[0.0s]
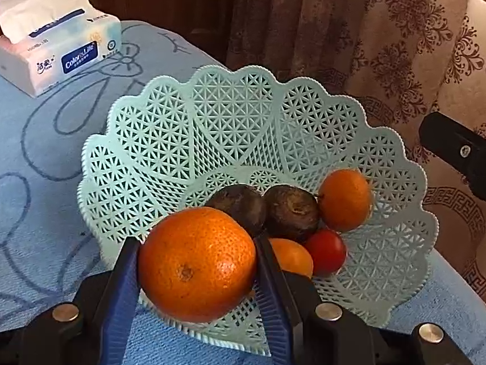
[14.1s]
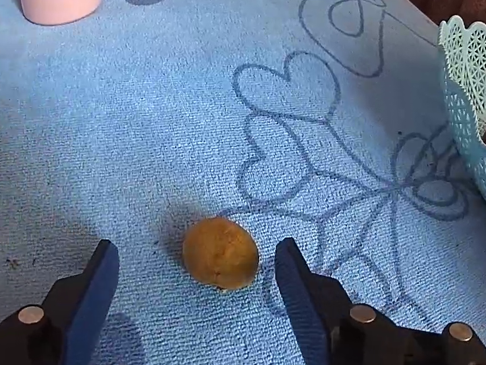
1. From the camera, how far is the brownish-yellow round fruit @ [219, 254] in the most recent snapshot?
It's 116 mm away.
